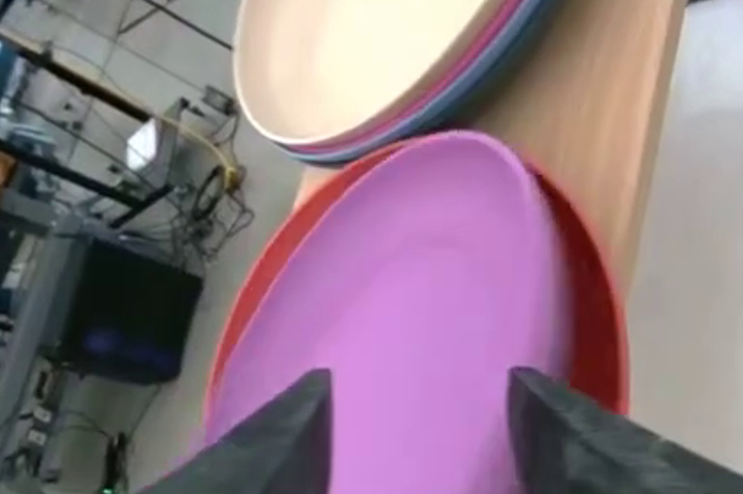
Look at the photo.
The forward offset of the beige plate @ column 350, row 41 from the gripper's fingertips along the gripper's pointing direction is 23.0 centimetres.
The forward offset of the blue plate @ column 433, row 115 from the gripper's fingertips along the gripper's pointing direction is 13.9 centimetres.
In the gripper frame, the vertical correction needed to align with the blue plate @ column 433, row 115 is 4.7 centimetres up.
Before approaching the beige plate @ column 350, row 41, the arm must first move 2.5 centimetres to the left and 8.1 centimetres up.
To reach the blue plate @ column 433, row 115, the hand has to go right.
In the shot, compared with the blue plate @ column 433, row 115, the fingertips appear lower.
